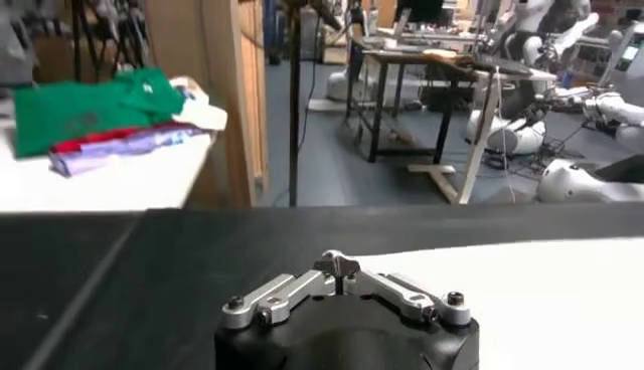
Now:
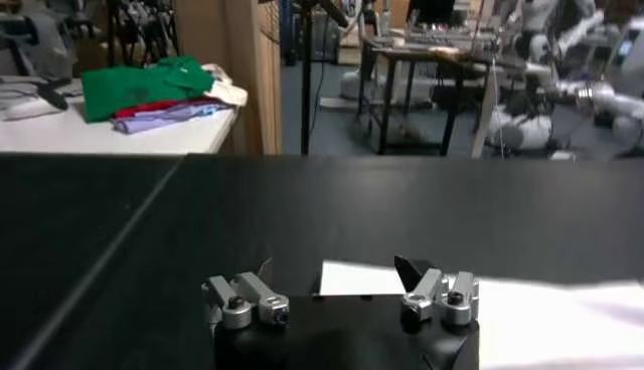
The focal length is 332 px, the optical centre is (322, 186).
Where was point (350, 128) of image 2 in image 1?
[339, 132]
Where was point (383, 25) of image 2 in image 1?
[371, 24]
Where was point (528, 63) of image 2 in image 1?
[530, 69]
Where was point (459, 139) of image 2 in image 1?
[451, 143]
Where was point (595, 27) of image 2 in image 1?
[590, 29]
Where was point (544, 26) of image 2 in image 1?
[539, 27]
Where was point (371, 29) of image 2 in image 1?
[358, 28]
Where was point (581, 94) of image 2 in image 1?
[588, 102]
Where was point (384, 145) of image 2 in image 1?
[376, 151]
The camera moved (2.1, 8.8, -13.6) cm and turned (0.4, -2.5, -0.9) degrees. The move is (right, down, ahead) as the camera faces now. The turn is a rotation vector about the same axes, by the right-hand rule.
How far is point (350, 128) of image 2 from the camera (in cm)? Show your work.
Same point in image 1: (339, 132)
Lens distortion: small
With the camera's turn undone = (339, 132) rotated by (-0.4, 2.5, 0.9) degrees = (354, 135)
Parallax in y = 135 - 128 = 7 px, too small to triangulate
Depth ~ 299.6 cm
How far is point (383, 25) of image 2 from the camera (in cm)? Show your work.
Same point in image 1: (371, 24)
Lens distortion: small
With the camera's turn undone = (371, 24) rotated by (-0.4, 2.5, 0.9) degrees = (388, 27)
Parallax in x = 388 - 383 = 5 px, too small to triangulate
Depth ~ 379.4 cm
